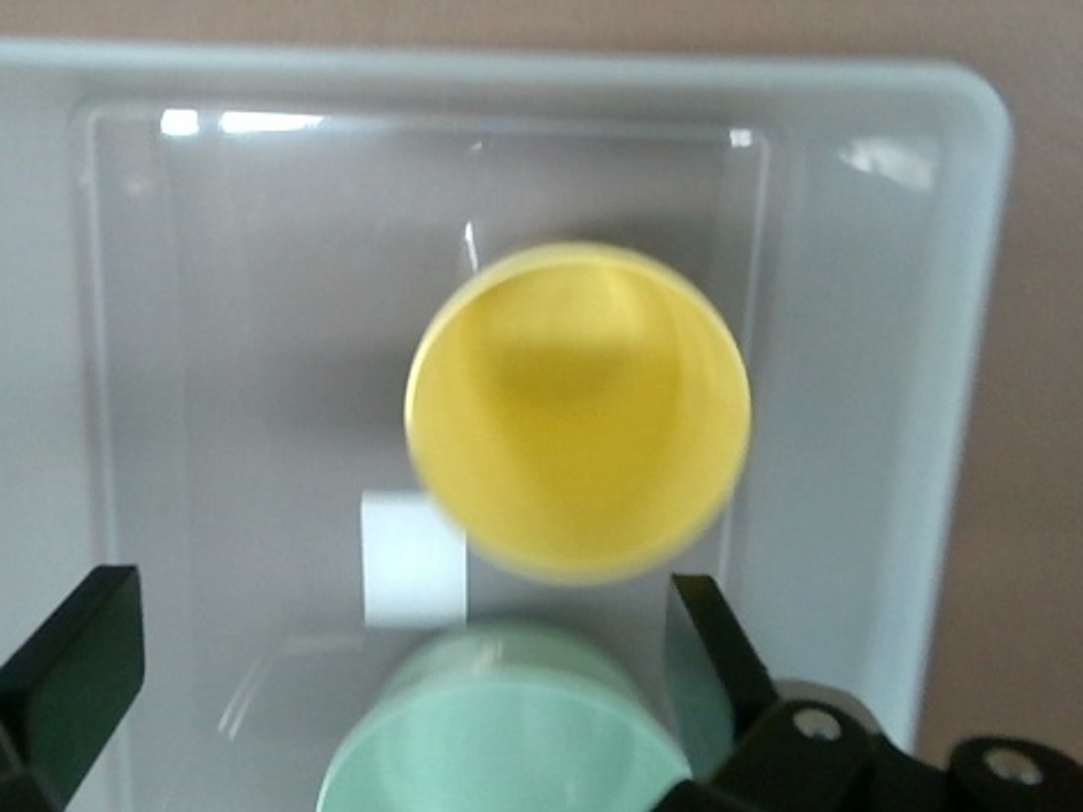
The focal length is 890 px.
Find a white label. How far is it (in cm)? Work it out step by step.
Location: (411, 558)
Endpoints: (361, 559), (466, 559)
Apparent span = 466 - 361 = 105 px
Physical span ≈ 3.7 cm
Distance from the camera = focal length * physical span / apparent span = 890 * 3.7 / 105 = 31.4 cm
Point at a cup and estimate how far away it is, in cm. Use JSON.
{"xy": [577, 414], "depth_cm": 27.5}
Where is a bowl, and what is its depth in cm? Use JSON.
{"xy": [503, 751], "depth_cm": 32.0}
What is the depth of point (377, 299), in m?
0.289
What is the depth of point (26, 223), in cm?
26.3
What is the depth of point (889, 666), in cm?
20.4
